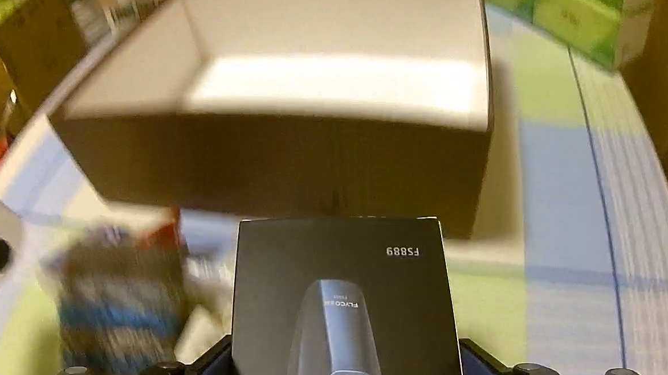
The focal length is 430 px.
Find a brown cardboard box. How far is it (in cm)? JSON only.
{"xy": [341, 94], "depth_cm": 42.6}
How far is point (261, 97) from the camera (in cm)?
43.9
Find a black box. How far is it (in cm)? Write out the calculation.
Position in the image: (347, 353)
Opposite edges: (232, 340), (457, 344)
Size in pixels = sqrt((457 - 232)^2 + (344 - 340)^2) = 225 px
Actual size ≈ 6.9 cm
Distance = focal length * actual size / size in pixels = 430 * 6.9 / 225 = 13.2 cm
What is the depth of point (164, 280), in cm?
24.4
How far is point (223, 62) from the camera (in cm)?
49.5
